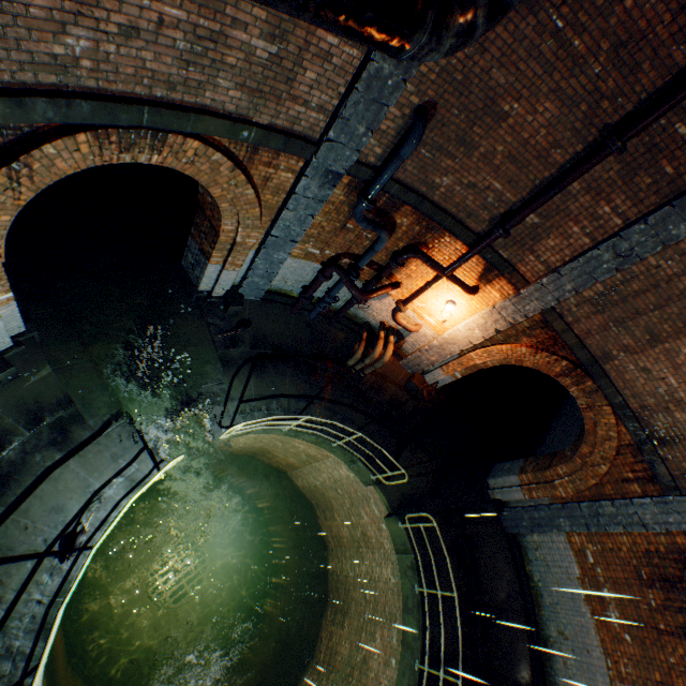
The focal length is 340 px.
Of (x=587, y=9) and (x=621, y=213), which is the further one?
(x=621, y=213)

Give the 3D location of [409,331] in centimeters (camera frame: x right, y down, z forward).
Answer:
(187, -31, 956)

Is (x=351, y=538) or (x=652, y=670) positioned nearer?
(x=652, y=670)

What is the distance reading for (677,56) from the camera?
182 inches

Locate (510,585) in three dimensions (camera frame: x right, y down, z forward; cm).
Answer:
(472, 683, 965)

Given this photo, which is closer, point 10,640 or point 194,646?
point 10,640

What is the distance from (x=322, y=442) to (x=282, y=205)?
592 centimetres

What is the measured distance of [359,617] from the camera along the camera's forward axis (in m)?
10.4

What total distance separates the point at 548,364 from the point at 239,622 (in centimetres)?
1647

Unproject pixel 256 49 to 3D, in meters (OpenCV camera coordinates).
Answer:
(-1.01, -3.43, 4.01)

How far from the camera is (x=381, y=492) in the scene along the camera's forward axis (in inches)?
383

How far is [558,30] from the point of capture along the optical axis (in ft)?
14.8

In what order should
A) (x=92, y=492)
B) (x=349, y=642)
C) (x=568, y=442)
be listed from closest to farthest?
(x=92, y=492), (x=349, y=642), (x=568, y=442)

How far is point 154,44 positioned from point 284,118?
71.0 inches

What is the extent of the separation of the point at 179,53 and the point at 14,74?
1514 mm

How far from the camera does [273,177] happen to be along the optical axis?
5.87 metres

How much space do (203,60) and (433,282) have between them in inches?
230

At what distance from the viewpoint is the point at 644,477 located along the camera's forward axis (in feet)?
25.4

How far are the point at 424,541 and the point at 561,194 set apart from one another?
875 cm

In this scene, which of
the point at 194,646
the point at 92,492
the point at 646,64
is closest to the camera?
the point at 646,64

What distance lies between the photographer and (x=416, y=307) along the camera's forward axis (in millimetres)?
9312

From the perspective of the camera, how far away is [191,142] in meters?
4.55

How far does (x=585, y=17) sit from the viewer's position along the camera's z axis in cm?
440
